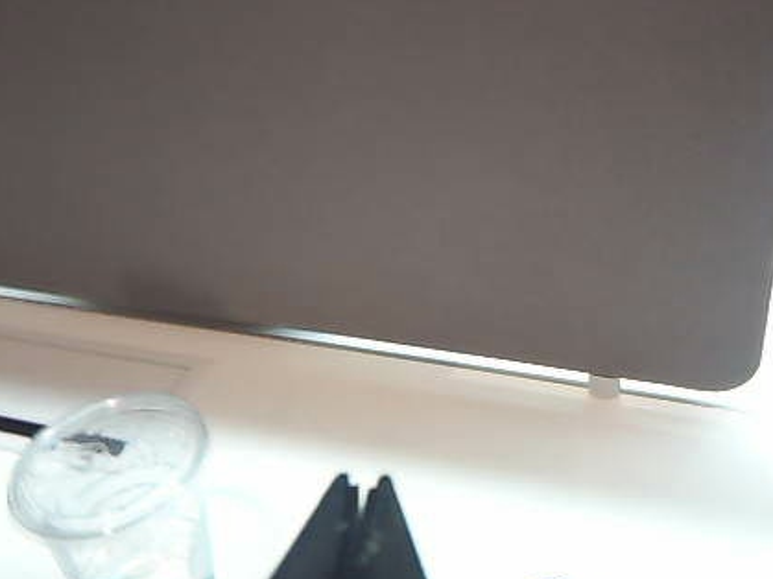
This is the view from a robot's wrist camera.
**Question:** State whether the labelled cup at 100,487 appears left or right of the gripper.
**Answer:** left

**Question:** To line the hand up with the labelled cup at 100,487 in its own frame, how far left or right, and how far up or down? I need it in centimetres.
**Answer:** left by 16.5 cm / down by 26.1 cm

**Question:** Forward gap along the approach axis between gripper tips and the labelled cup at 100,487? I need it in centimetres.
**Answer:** 21.0 cm

